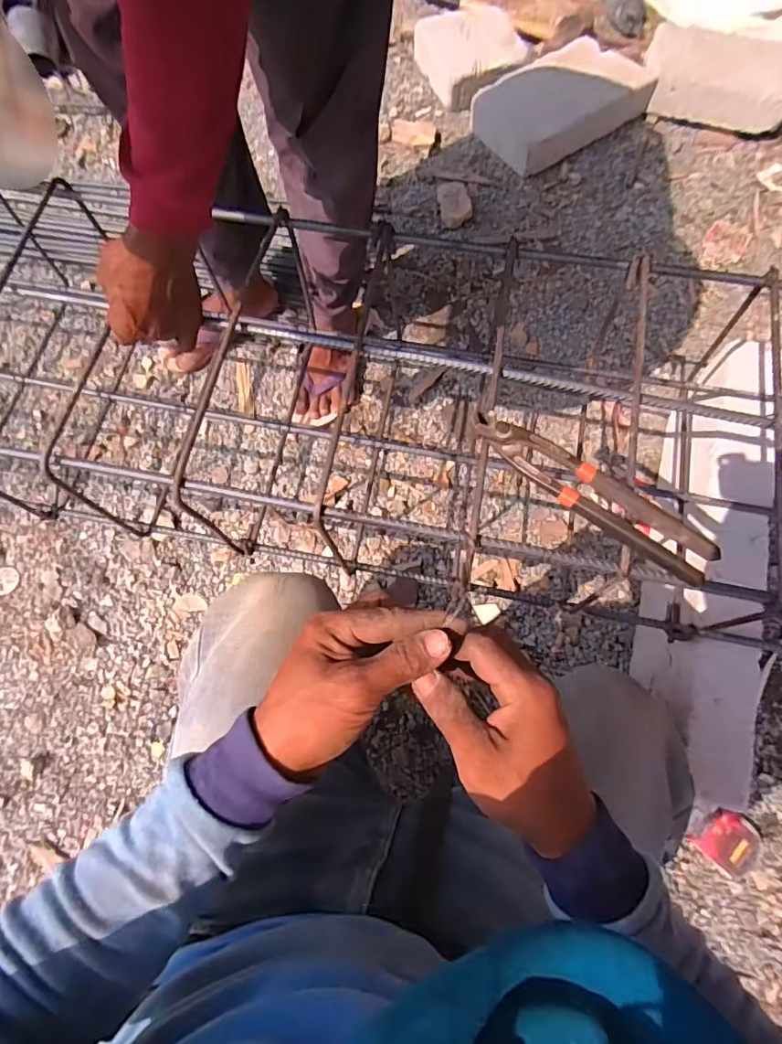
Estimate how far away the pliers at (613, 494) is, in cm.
43.5
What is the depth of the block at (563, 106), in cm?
109.3
